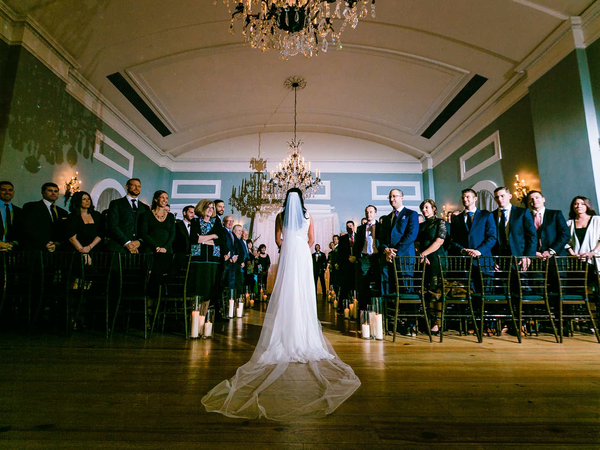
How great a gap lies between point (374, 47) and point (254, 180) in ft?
17.6

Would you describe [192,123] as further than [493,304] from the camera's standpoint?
Yes

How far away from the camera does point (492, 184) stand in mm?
7165

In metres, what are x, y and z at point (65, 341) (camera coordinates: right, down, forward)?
(-1.96, 0.97, 2.64)

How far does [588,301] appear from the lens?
122 inches

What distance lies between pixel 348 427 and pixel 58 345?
7.97 ft

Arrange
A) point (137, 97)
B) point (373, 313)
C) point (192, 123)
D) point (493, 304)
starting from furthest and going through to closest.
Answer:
1. point (192, 123)
2. point (137, 97)
3. point (493, 304)
4. point (373, 313)

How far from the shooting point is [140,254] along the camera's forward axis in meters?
2.92

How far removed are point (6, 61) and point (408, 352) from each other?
23.2ft

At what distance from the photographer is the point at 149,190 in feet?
30.8

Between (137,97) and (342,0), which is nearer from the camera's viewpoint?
(342,0)

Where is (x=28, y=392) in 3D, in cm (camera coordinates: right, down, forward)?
(-126, 77, 145)

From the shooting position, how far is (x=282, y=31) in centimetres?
614

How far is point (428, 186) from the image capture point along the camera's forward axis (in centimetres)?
997

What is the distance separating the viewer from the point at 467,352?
8.29ft

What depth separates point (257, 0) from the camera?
3.66m

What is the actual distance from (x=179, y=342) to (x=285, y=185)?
6.41 meters

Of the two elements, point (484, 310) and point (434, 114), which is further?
point (434, 114)

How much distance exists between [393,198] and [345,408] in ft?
8.53

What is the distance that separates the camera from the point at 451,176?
905 cm

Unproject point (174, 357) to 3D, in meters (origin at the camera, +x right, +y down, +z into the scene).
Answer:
(-0.87, 0.92, 2.20)

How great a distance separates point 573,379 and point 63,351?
328 centimetres

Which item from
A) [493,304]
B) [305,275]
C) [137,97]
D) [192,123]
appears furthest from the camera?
[192,123]
